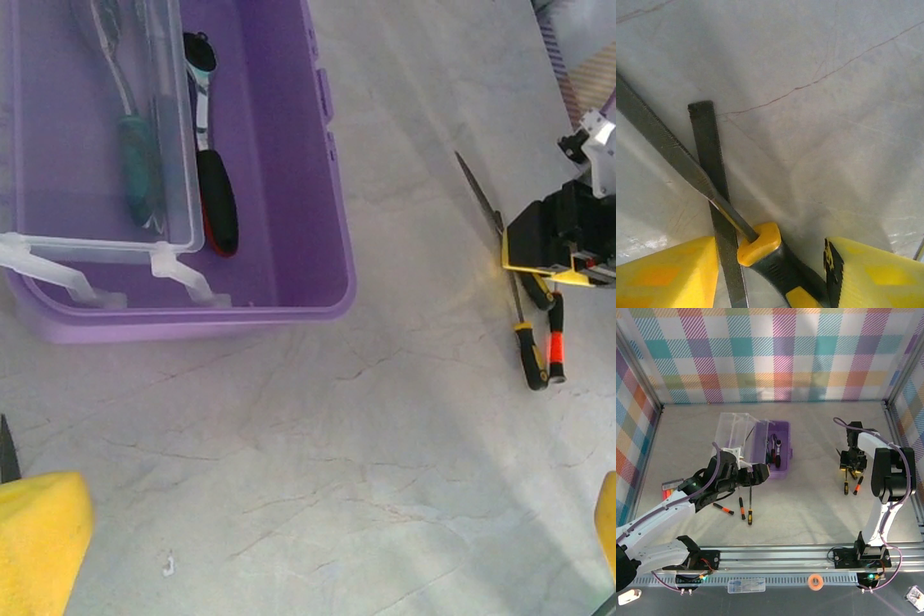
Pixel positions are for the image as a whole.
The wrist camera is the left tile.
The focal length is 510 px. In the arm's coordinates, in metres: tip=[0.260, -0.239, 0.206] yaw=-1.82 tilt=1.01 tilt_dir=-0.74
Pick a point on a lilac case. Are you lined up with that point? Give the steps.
Lilac case: pixel (336, 205)
Where the gripper would land if it went straight down: (99, 509)
Offset right in the image ≈ 0.077 m
Offset up in the image ≈ 0.152 m
Image right, in the arm's axes = (cos(yaw), sin(yaw)) = (cos(-1.82), sin(-1.82)) = (-0.247, -0.969)
Image up, in the arm's axes = (-sin(yaw), cos(yaw)) = (0.969, -0.247)
Move = offset right × image right + offset up × image up = 0.077 × (-0.247, -0.969) + 0.152 × (0.969, -0.247) = (0.128, -0.112) m
New position = tip + move = (0.260, -0.239) + (0.128, -0.112) = (0.388, -0.351) m
Length of the move = √(0.128² + (-0.112)²) = 0.170 m
Lined up (within 0.02 m)? 0.170 ≥ 0.02, so no
